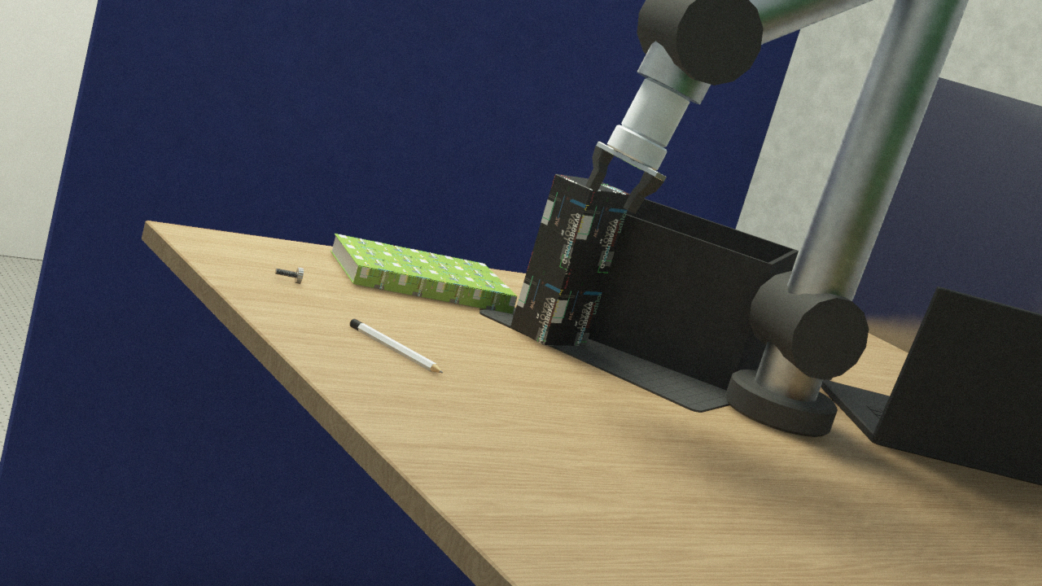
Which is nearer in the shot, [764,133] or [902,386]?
[902,386]

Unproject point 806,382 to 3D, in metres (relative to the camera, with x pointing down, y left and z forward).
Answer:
(0.106, -0.340, 1.666)

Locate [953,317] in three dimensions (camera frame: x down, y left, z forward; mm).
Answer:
(29, -515, 1664)

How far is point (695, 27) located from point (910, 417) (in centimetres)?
57.4

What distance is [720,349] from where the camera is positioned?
69.29 inches

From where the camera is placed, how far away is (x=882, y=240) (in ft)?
7.991

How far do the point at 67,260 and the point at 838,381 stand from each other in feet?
3.779

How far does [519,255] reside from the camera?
252.2cm

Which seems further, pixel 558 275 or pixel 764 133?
pixel 764 133

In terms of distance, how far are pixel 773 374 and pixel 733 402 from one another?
0.058m

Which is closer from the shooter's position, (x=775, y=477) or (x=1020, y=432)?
(x=775, y=477)

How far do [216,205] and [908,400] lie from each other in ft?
3.604

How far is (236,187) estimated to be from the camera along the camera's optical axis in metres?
2.196

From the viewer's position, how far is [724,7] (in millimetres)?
1476

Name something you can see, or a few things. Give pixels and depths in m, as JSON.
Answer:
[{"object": "pencil", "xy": [395, 346], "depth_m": 1.525}, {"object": "laptop", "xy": [962, 390], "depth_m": 1.701}]

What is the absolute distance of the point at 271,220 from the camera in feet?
7.370

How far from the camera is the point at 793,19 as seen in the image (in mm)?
1525

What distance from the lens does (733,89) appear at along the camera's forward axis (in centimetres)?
264.7
